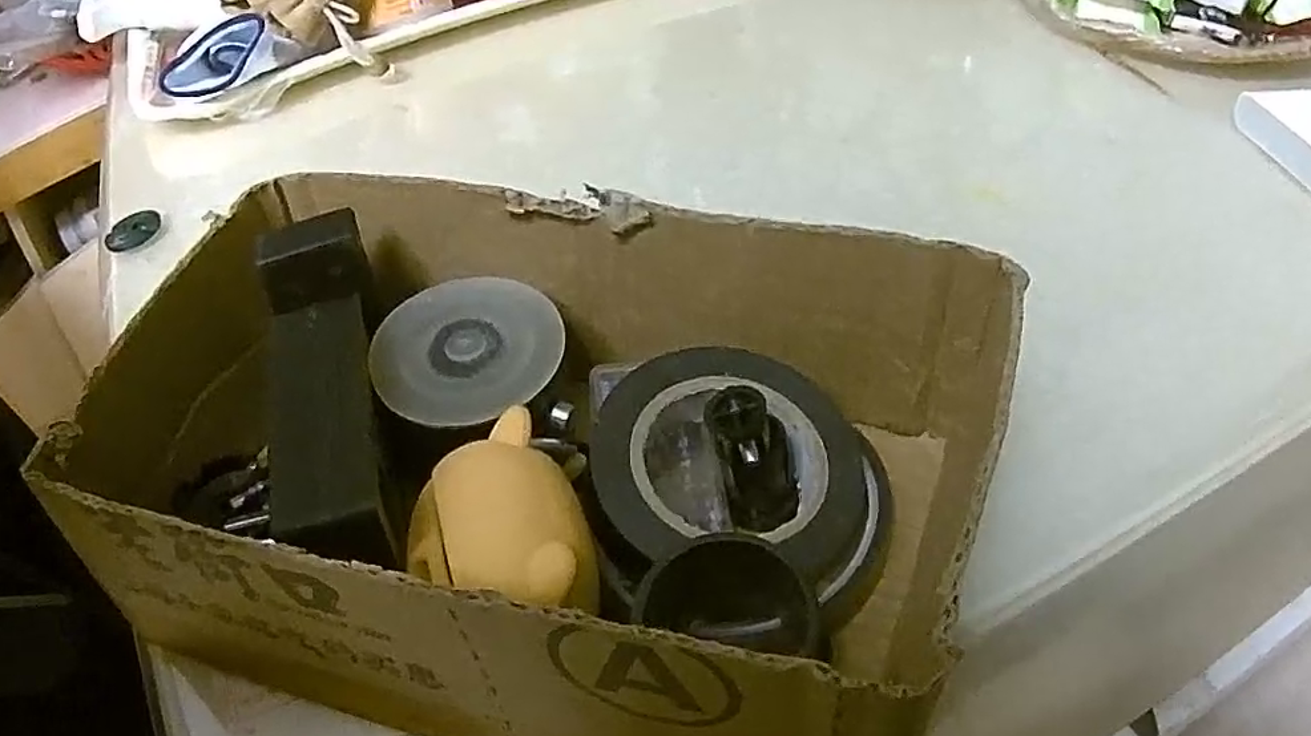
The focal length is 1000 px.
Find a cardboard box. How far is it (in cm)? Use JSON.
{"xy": [591, 692], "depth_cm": 19.2}
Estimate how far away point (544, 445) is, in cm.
26.5
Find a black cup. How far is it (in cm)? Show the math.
Position in the image: (723, 606)
Edge pixels: (650, 570), (821, 610)
Apparent size = √((821 − 650)² + (610 − 570)²) = 176 px
True size ≈ 3.6 cm
Depth = focal length × true size ÷ apparent size = 1000 × 3.6 ÷ 176 = 20.5 cm
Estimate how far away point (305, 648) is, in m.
0.219
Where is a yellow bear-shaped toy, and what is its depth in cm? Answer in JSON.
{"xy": [504, 520], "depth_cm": 21.9}
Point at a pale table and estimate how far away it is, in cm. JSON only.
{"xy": [1069, 280], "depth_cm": 36.8}
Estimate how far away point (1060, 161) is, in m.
0.421
